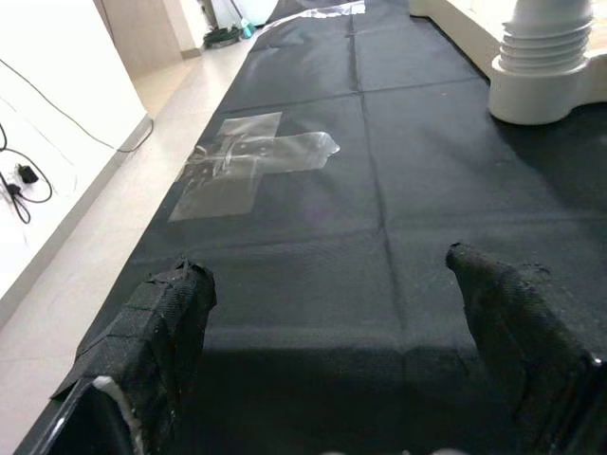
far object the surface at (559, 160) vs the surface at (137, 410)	the surface at (559, 160)
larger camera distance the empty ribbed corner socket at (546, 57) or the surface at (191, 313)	the empty ribbed corner socket at (546, 57)
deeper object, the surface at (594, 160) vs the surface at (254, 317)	the surface at (594, 160)
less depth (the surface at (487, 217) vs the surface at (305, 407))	the surface at (305, 407)
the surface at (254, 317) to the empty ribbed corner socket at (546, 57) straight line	9 inches
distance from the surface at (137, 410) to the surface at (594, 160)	11 inches
